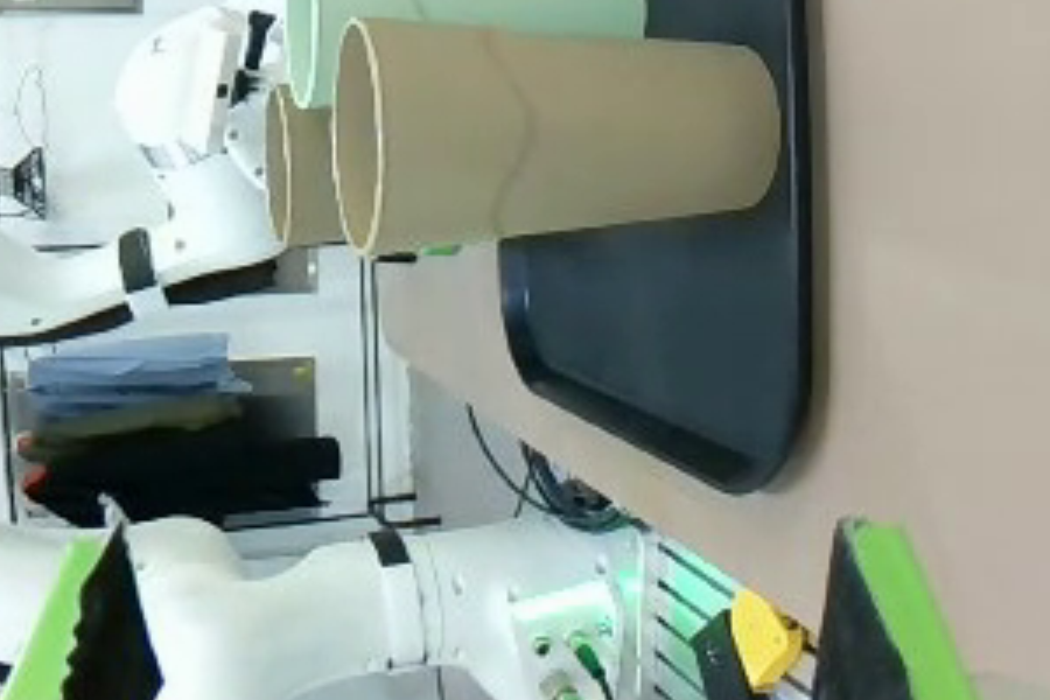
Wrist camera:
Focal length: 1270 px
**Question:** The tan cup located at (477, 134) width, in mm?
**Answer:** 67 millimetres.

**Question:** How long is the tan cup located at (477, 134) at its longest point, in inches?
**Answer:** 6.7 inches.

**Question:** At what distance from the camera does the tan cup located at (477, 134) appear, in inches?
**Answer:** 16.8 inches.

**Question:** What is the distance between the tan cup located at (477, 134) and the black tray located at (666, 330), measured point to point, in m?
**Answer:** 0.182 metres.

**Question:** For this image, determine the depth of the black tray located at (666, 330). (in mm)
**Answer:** 565 millimetres.

